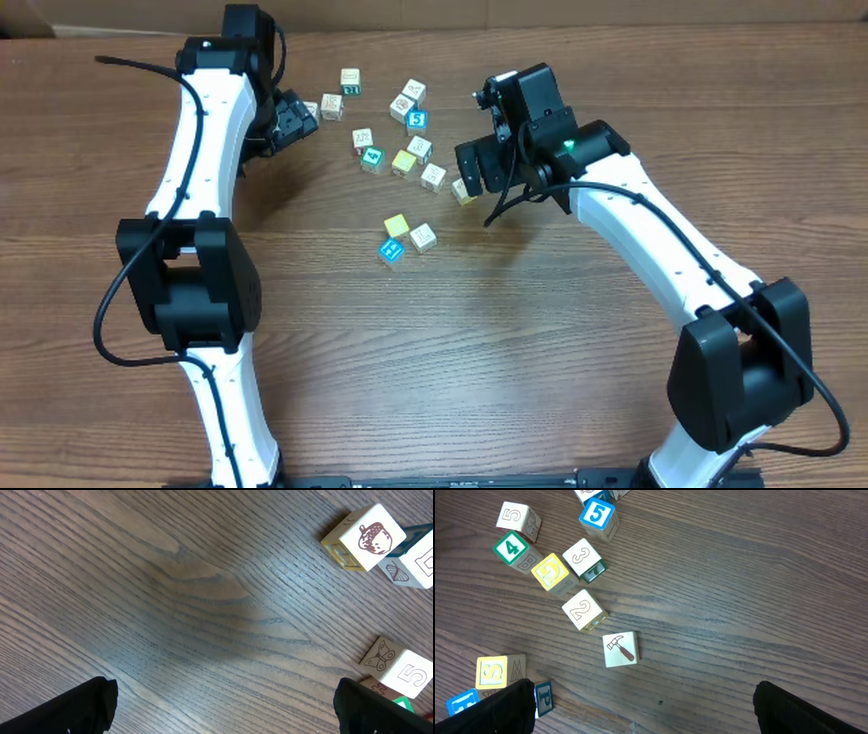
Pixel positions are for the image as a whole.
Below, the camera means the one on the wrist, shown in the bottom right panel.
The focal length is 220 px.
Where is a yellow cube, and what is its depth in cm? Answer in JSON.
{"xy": [551, 572], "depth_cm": 22.2}
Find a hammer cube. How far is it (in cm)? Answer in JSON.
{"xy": [621, 649], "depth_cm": 20.7}
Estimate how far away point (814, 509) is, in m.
0.252
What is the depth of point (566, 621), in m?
0.244
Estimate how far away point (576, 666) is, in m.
0.236
